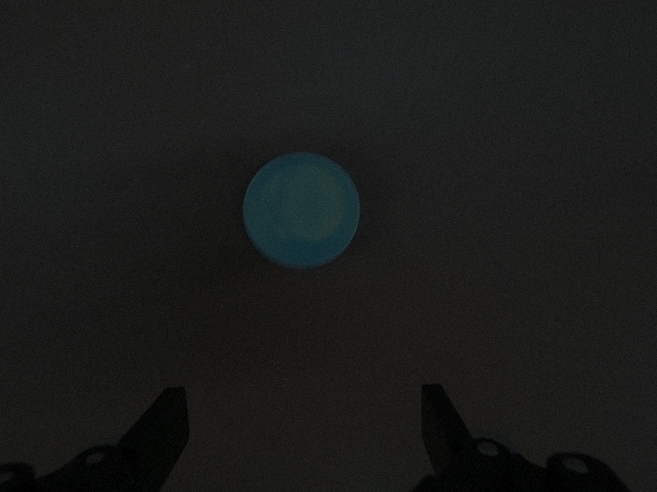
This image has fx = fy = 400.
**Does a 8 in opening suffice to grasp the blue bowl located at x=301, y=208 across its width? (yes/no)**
yes

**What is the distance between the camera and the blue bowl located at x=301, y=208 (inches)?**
roughly 17.8 in

